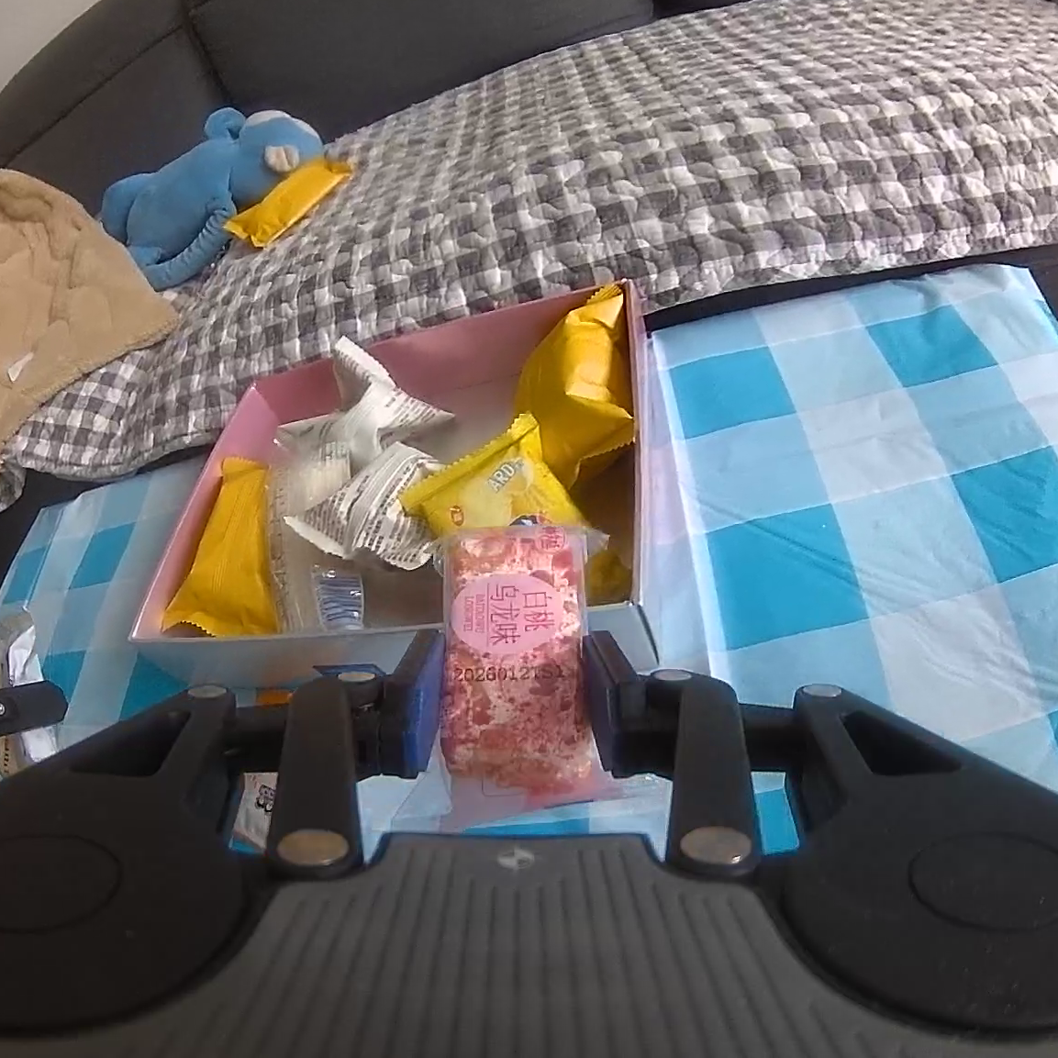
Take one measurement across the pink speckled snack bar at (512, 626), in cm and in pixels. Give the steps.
Physical size ≈ 5.2 cm
Endpoints: (509, 527), (518, 789)
Size in the image = √((518 - 509)² + (789 - 527)²) = 262 px
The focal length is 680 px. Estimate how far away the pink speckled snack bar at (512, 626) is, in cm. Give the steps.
Distance from the camera = focal length × physical size / size in the image = 680 × 5.2 / 262 = 13.5 cm
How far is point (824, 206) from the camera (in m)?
0.338
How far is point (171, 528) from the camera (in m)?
0.434
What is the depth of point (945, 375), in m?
0.280
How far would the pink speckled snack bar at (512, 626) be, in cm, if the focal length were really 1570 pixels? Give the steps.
Distance from the camera = focal length × physical size / size in the image = 1570 × 5.2 / 262 = 31.2 cm
